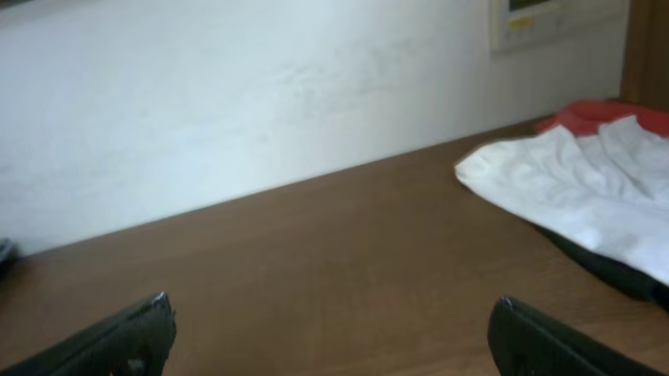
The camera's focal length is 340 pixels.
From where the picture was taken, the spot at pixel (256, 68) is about 56 centimeters away.
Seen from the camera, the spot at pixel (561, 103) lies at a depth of 63 centimeters.
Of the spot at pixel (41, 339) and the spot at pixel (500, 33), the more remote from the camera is the spot at pixel (500, 33).
